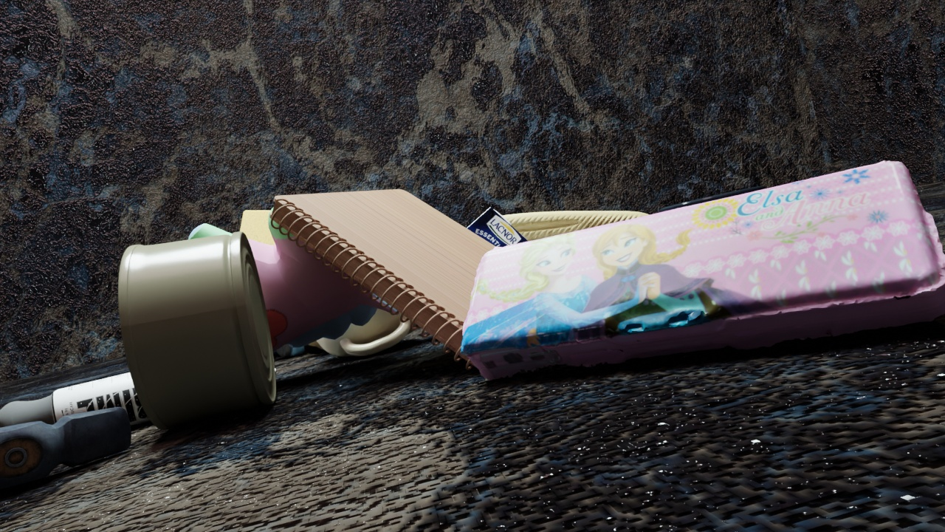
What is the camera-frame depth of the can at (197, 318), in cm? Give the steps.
Opposite edges: (177, 240), (212, 416)
Actual size parallel to the image plane ≈ 12.5 cm
Size in the image = √((212 - 177)² + (416 - 240)²) = 179 px
Focal length ≈ 680 px
Depth = focal length × actual size / size in the image = 680 × 12.5 / 179 = 47.5 cm
